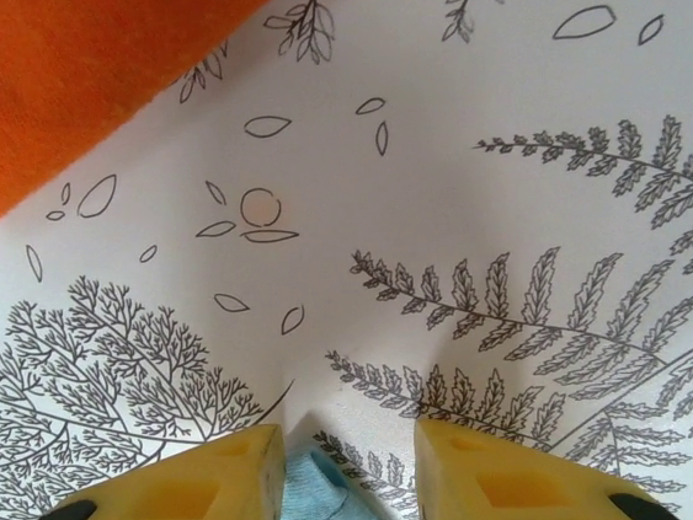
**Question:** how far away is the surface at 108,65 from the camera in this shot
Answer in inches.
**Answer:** Around 2.5 in.

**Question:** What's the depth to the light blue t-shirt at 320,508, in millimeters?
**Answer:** About 97 mm.

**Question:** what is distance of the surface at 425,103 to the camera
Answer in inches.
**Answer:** About 3.0 in.

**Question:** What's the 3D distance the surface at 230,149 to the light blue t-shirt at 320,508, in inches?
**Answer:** 2.9 in or so.

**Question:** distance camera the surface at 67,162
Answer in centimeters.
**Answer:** The camera is 7.5 cm from the surface at 67,162.

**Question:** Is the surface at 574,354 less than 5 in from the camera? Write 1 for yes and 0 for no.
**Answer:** 1

